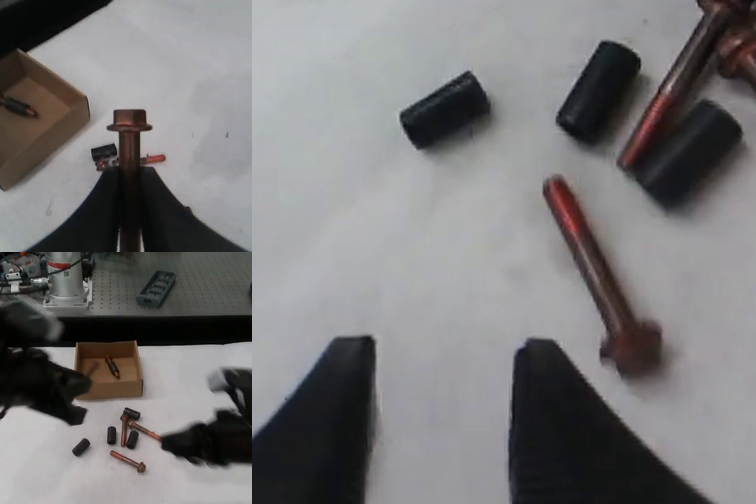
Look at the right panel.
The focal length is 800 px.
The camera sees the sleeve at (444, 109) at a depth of 31.1 cm.
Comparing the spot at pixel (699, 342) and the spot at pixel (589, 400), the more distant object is the spot at pixel (699, 342).
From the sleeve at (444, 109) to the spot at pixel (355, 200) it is 5.7 cm.
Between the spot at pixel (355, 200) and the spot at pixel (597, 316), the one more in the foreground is the spot at pixel (597, 316).
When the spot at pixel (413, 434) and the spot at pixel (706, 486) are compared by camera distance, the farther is the spot at pixel (413, 434).
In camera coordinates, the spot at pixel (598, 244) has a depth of 28.0 cm.
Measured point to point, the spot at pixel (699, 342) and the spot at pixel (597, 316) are 3.4 cm apart.
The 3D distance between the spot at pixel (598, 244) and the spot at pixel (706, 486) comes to 8.3 cm.
